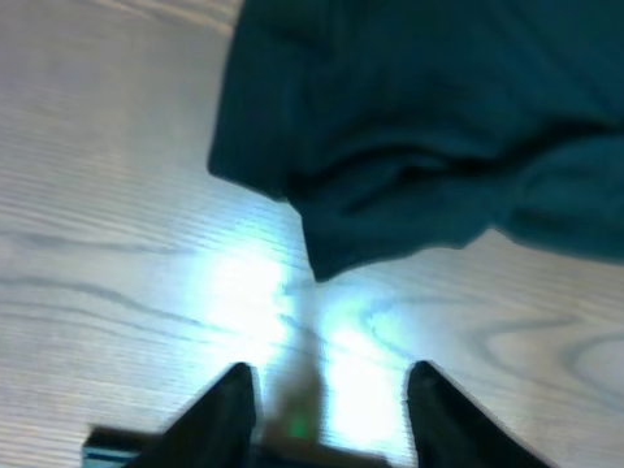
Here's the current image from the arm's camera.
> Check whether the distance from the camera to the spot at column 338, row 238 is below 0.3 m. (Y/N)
N
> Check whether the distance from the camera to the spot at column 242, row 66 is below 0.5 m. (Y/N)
Y
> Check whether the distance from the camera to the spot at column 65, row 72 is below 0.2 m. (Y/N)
N
